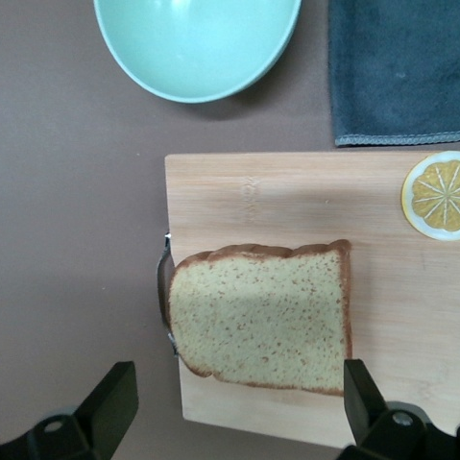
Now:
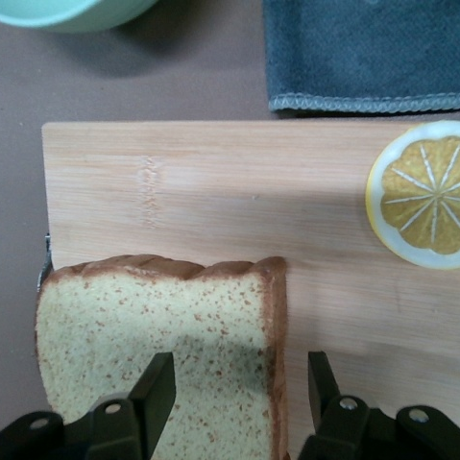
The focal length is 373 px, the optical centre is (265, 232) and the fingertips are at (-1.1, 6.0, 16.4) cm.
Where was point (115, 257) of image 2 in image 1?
[227, 247]
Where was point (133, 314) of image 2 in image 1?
[246, 284]
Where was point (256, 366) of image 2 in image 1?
[335, 310]
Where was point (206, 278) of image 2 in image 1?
[301, 256]
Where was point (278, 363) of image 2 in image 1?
[349, 307]
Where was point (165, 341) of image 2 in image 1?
[271, 300]
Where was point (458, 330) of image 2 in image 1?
out of view
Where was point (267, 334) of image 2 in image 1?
[343, 289]
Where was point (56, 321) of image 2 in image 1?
[185, 294]
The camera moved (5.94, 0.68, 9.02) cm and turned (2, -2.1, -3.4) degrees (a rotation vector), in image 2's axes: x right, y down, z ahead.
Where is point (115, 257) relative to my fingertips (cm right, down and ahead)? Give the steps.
In image 1: (227, 247)
Lens distortion: small
With the camera's turn undone = (227, 247) rotated by (-2, 2.1, 3.4) degrees = (239, 258)
Shift in x = 239 - 115 = 124 px
Pixels from centre = 239 - 265 = -26 px
Depth = (focal length · move right - pixels from centre · move ahead) / shift = (373 · 5.94 - (-26) · 9.02) / 124 = (2215.62 - (-234.52)) / 124 = 2450.14 / 124 = 19.8 cm
Right of the camera = (x - centre x) · depth / focal length = (115 - 265) · 19.8 / 373 = -8.0 cm
Down from the camera = (y - centre y) · depth / focal length = (257 - 232) · 19.8 / 373 = 1.3 cm
From the fingertips = (right, down, depth) - fingertips = (-8.0, 1.3, 19.8) - (-1.1, 6.0, 16.4) = (-6.9, -4.7, 3.4) cm
Between the fingers? no
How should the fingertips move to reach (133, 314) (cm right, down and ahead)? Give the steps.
In image 1: (246, 284)
Lens distortion: small
With the camera's turn undone = (246, 284) rotated by (-2, 2.1, 3.4) degrees = (256, 296)
Shift in x = 256 - 133 = 123 px
Pixels from centre = 256 - 265 = -9 px
Depth = (focal length · move right - pixels from centre · move ahead) / shift = (373 · 5.94 - (-9) · 9.02) / 123 = (2215.62 - (-81.18)) / 123 = 2296.8 / 123 = 18.7 cm
Right of the camera = (x - centre x) · depth / focal length = (133 - 265) · 18.7 / 373 = -6.6 cm
Down from the camera = (y - centre y) · depth / focal length = (314 - 232) · 18.7 / 373 = 4.1 cm
From the fingertips = (right, down, depth) - fingertips = (-6.6, 4.1, 18.7) - (-1.1, 6.0, 16.4) = (-5.5, -1.9, 2.3) cm
Between the fingers? no
